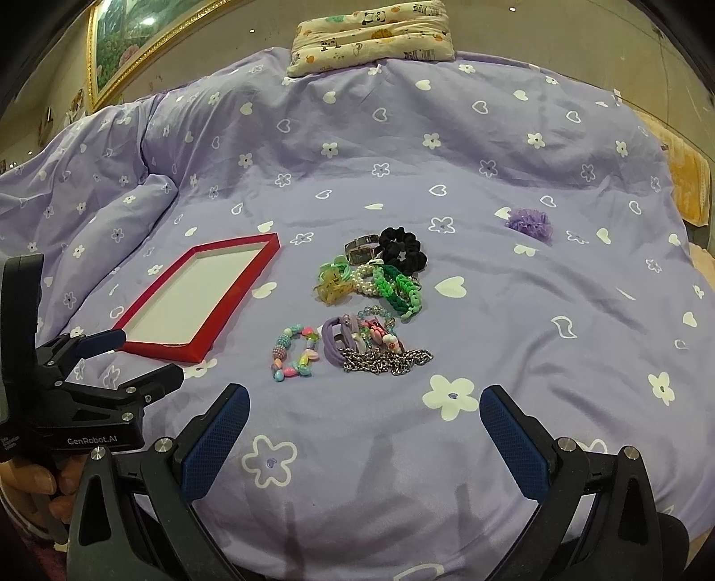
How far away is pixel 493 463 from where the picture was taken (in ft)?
0.477

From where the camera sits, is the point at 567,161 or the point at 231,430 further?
the point at 567,161

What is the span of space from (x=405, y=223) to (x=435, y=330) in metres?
0.239

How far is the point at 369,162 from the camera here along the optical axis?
586 millimetres

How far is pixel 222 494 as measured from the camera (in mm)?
147

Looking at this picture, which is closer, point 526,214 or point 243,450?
point 243,450

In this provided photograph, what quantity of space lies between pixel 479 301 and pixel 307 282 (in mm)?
219

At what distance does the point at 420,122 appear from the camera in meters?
0.530

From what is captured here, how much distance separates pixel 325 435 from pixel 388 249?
25.1 cm

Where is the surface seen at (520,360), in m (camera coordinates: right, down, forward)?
(0.136, 0.047, 0.207)

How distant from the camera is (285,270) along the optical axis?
0.398 metres

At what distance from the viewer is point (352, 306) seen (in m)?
0.308

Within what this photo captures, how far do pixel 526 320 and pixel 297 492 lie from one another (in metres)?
0.256

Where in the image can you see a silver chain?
(389, 359)

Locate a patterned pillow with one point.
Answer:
(370,33)

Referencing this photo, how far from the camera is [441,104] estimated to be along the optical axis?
0.487 m

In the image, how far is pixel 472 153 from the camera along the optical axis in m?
0.507

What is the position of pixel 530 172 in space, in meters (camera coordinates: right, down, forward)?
(0.362, -0.291, 0.464)

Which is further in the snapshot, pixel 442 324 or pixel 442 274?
pixel 442 274
